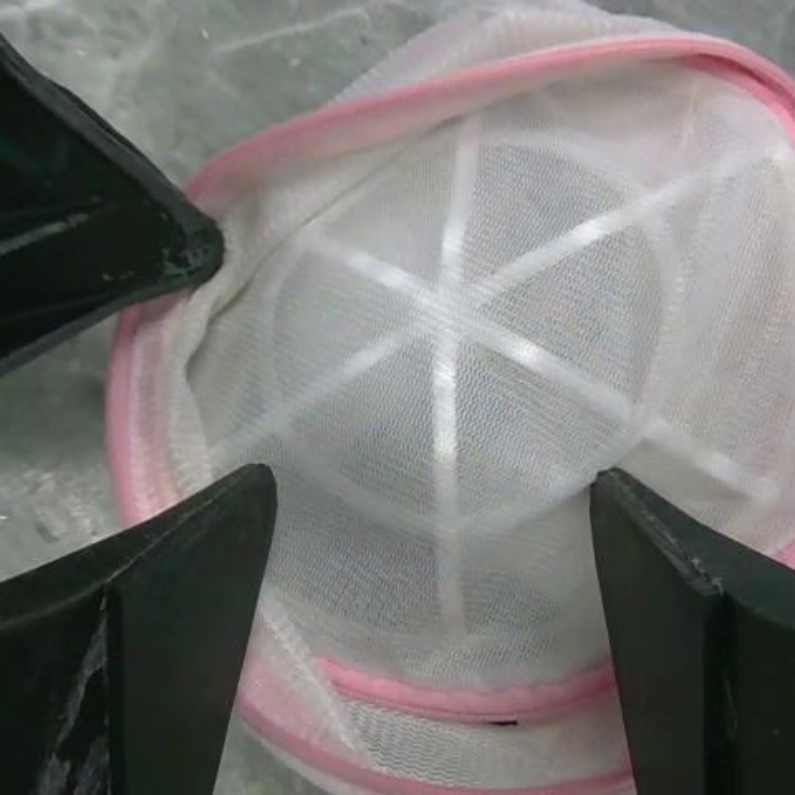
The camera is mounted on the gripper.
Are the gripper and the laundry bag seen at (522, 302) aligned to within 2 cm?
nope

